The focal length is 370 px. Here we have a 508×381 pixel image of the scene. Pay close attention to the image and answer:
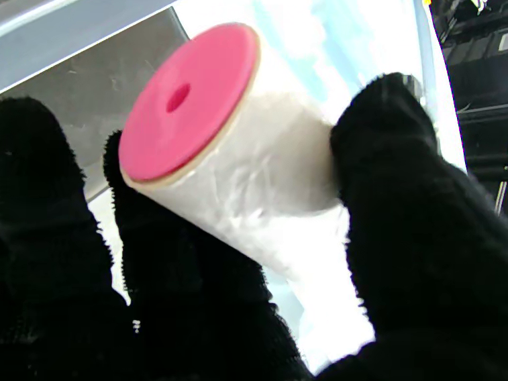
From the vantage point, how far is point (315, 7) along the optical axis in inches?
27.83

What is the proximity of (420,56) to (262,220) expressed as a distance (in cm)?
100.8

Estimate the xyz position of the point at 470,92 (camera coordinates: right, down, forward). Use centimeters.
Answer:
(218.3, -100.7, 403.2)

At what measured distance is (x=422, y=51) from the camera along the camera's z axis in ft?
3.090

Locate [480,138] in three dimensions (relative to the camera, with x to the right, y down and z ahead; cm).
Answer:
(207.3, -47.8, 367.3)

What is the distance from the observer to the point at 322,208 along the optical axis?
97 millimetres

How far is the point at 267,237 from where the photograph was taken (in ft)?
0.314

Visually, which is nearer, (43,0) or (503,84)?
(43,0)

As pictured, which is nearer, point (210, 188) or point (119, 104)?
point (210, 188)

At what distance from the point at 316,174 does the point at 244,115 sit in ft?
0.084

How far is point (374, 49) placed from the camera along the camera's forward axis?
2.934 ft

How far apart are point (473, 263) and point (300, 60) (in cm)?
61.8

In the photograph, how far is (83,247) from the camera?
83 millimetres

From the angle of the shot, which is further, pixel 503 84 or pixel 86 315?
pixel 503 84

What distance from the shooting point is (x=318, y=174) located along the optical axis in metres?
0.092

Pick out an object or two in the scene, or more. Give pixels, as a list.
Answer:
- pink cap [189,102]

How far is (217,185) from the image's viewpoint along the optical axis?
0.081 metres

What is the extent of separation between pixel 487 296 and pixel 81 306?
0.259ft
